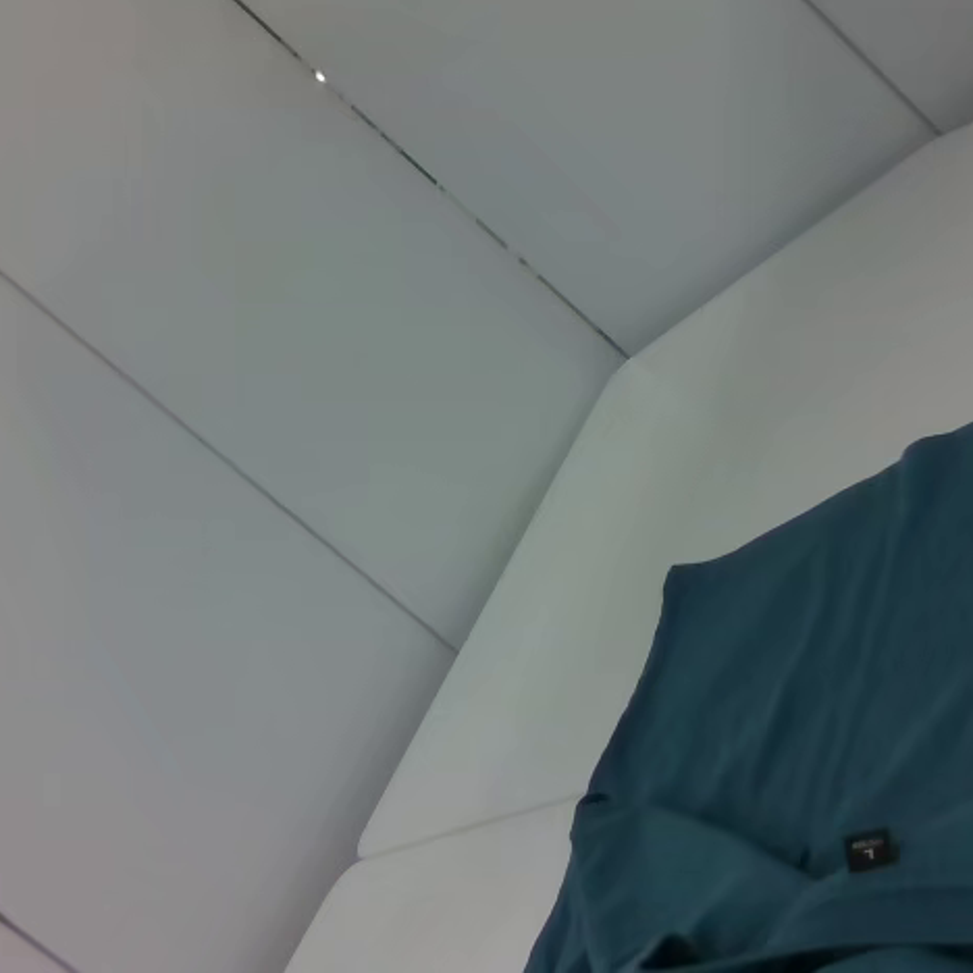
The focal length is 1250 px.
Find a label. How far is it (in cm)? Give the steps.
Location: (874, 851)
Edges: (847, 856), (895, 844)
Span in the image = sqrt((895 - 847)**2 + (856 - 844)**2) = 49 px
Physical span ~ 1.7 cm
Distance = focal length * physical span / span in the image = 1250 * 1.7 / 49 = 43.4 cm
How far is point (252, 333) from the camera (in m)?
1.110
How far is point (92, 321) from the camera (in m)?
1.049
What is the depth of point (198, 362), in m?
1.078
